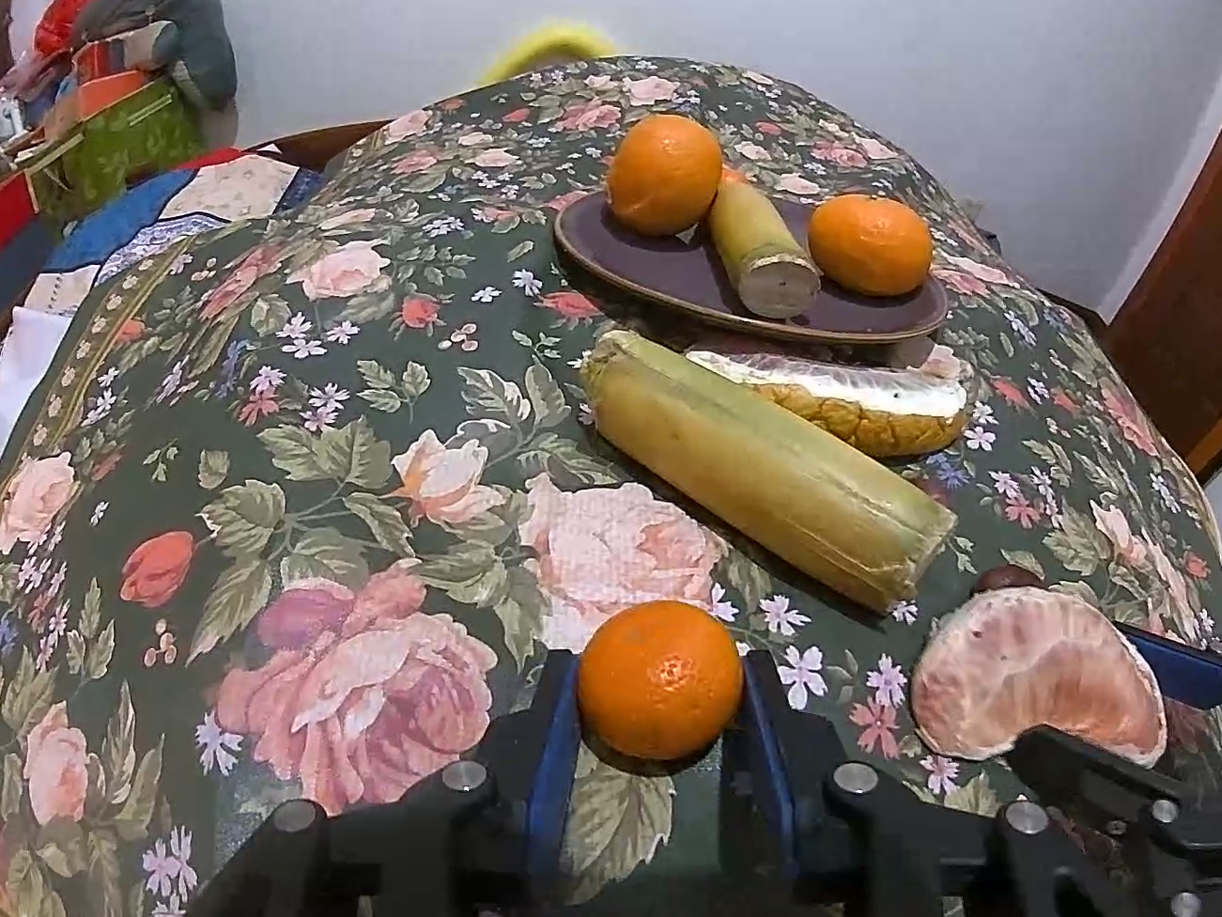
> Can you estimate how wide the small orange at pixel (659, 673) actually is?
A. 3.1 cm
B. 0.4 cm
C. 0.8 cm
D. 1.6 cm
A
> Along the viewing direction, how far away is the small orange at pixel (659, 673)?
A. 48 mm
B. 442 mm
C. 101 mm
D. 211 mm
C
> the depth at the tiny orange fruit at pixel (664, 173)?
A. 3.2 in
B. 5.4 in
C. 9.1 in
C
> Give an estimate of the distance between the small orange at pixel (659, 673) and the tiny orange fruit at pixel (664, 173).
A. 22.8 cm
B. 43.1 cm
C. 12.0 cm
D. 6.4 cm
A
